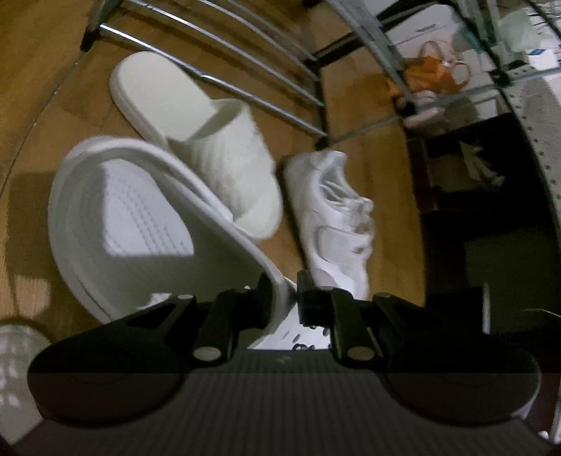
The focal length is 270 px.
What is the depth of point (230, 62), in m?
0.342
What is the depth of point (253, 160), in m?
0.245
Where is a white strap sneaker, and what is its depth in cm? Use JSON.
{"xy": [333, 218], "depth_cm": 32.5}
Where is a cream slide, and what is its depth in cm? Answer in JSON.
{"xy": [210, 158], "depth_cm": 20.8}
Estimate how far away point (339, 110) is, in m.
0.591
